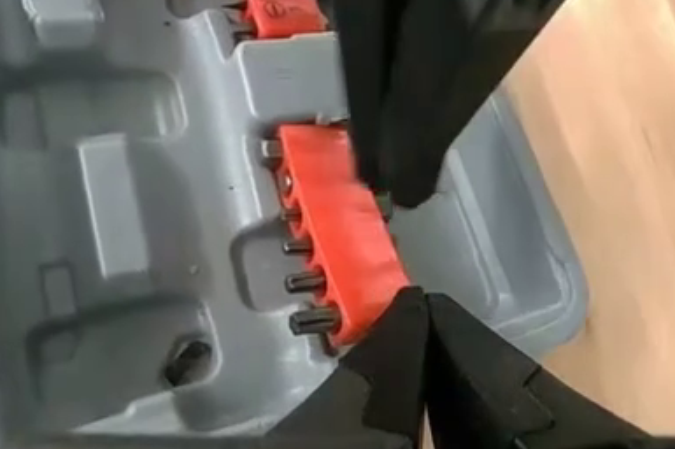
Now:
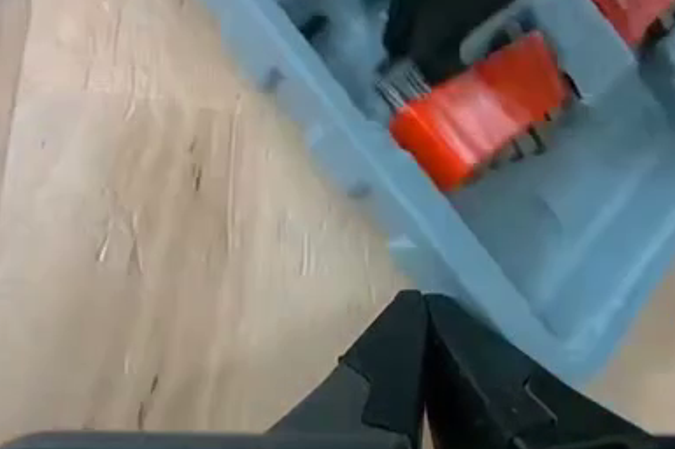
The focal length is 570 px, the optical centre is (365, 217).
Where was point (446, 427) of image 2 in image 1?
on the gripper
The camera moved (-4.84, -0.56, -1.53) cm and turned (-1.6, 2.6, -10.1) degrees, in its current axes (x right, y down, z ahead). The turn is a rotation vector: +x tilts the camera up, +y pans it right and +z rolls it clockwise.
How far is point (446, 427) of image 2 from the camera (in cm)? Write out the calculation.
Match in image 1: it moves with the camera, so can't triangulate
Depth by eye ≈ 8.2 cm
